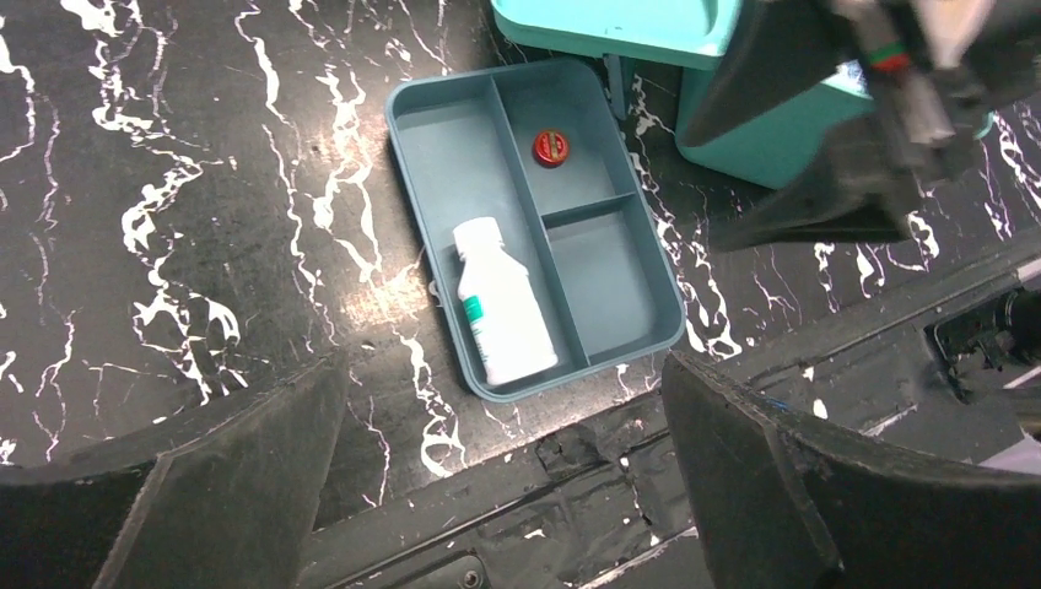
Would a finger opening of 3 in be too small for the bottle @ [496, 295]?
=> no
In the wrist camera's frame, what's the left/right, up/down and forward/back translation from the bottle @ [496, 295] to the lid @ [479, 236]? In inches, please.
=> left 0.4 in, up 1.4 in, forward 0.4 in
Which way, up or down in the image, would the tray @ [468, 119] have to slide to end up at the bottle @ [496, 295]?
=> down
